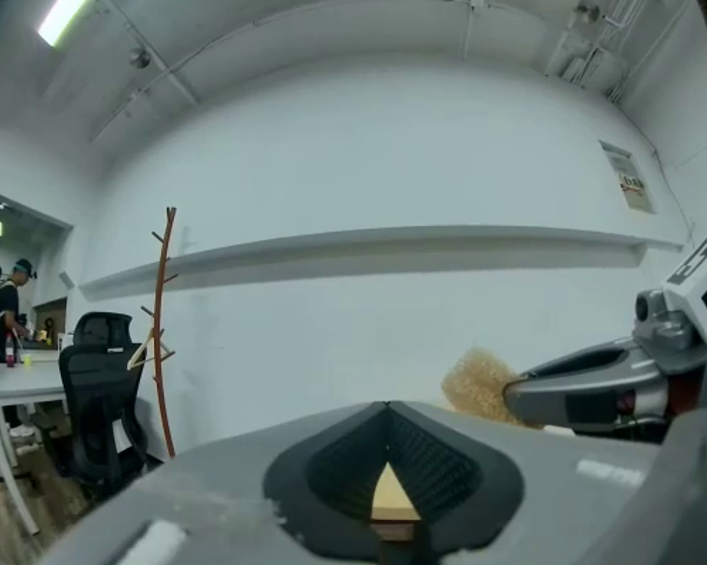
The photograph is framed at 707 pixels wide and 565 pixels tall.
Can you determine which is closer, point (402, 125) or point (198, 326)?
point (402, 125)

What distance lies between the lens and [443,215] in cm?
80.6

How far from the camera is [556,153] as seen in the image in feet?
2.51

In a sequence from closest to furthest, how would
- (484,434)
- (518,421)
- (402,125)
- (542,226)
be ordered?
(484,434), (518,421), (542,226), (402,125)

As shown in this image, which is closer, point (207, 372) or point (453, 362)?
point (453, 362)

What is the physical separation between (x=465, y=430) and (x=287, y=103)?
1714 millimetres

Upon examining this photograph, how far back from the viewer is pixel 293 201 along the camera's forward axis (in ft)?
3.12

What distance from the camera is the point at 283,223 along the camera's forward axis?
935 mm

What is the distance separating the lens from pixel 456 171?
0.84m

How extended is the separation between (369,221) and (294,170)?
0.49 meters

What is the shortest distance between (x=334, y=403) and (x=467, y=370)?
2.916 ft

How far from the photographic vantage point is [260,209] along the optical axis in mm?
979

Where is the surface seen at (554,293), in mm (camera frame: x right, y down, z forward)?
(969, 45, 771)

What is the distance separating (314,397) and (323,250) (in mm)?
692

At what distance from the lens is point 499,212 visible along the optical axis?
2.504 feet

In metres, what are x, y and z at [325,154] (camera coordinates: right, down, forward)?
(-0.148, -0.637, 0.982)

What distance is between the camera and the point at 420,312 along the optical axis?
89.1 centimetres

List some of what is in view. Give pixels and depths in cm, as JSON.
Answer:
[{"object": "scrubber", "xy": [481, 382], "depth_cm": 14.0}]
